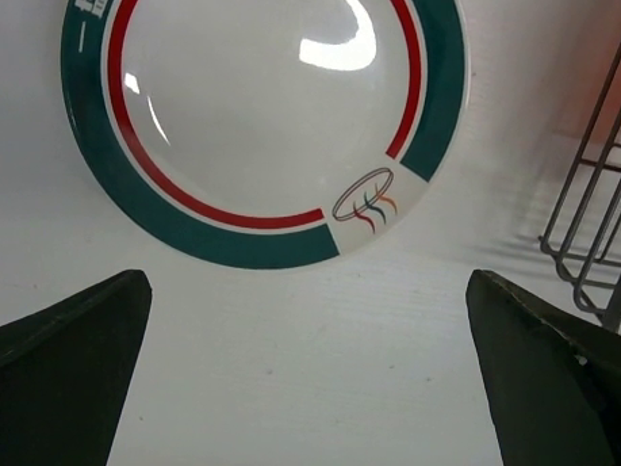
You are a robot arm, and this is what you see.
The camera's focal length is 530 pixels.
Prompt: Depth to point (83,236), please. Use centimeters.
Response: The depth of point (83,236) is 30.3 cm.

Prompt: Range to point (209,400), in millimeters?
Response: Looking through the camera, point (209,400) is about 359 mm away.

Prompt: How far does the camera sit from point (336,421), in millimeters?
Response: Point (336,421) appears at a camera distance of 383 mm.

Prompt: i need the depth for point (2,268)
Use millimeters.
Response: The z-distance from the camera to point (2,268) is 303 mm.

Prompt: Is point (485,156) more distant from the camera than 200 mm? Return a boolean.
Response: true

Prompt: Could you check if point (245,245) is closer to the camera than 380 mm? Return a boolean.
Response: true

